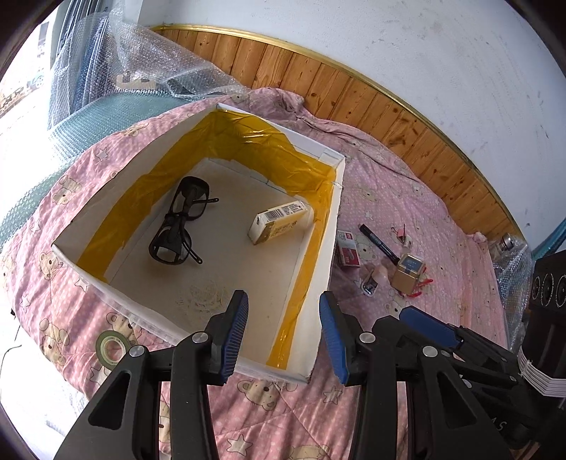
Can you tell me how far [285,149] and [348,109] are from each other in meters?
0.39

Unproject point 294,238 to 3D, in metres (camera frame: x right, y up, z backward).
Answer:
(0.018, 0.002, -0.337)

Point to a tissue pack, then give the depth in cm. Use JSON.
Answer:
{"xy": [277, 226], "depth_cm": 29.1}

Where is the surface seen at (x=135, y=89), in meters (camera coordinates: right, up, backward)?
(-0.485, 0.494, -0.460)

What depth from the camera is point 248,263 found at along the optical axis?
29.0 centimetres

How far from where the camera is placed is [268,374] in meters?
0.12

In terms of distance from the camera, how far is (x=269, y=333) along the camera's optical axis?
0.25 m

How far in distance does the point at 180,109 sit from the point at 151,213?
30.2 cm

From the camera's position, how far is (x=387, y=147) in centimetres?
59.7

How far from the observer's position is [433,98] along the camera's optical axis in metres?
0.42

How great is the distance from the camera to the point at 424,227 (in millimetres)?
535

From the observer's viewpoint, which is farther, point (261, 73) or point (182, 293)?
point (261, 73)

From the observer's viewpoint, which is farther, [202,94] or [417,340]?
[202,94]

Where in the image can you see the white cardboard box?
[106, 279]

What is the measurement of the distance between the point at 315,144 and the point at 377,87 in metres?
0.41

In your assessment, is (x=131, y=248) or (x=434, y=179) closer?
(x=131, y=248)

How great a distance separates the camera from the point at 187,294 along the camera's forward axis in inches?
9.38

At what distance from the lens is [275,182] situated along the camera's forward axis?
0.38 meters

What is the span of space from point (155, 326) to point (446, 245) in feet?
2.39
